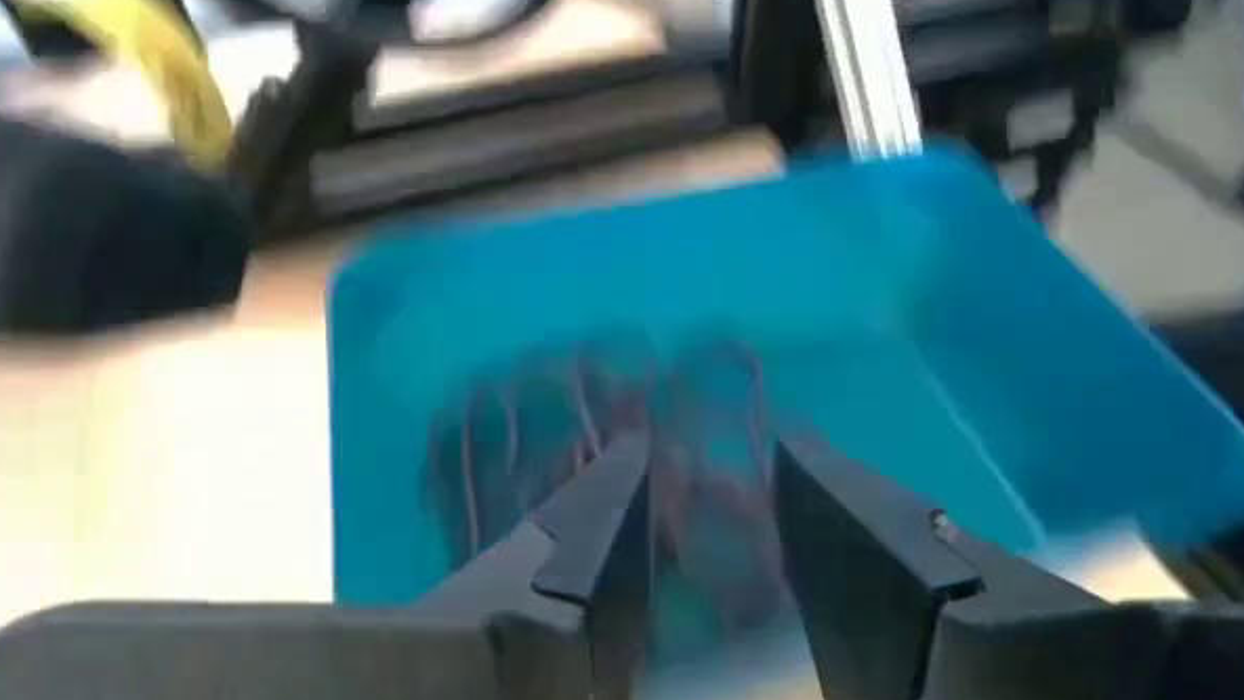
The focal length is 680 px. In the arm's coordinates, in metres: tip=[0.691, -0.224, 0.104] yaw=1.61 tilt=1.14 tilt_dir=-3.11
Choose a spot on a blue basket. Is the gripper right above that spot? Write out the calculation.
Blue basket: pixel (1024, 331)
Going straight down, the gripper lands at: (688, 679)
Offset right in the image ≈ 0.098 m
Offset up in the image ≈ 0.080 m
Image right, in the arm's axes = (cos(yaw), sin(yaw)) = (cos(1.61), sin(1.61)) = (-0.039, 0.999)
Image up, in the arm's axes = (-sin(yaw), cos(yaw)) = (-0.999, -0.039)
Move = offset right × image right + offset up × image up = 0.098 × (-0.039, 0.999) + 0.080 × (-0.999, -0.039) = (-0.084, 0.095) m
New position = tip + move = (0.691, -0.224) + (-0.084, 0.095) = (0.607, -0.129) m
Length of the move = √((-0.084)² + 0.095²) = 0.127 m
Lined up (within 0.02 m)? 0.127 ≥ 0.02, so no
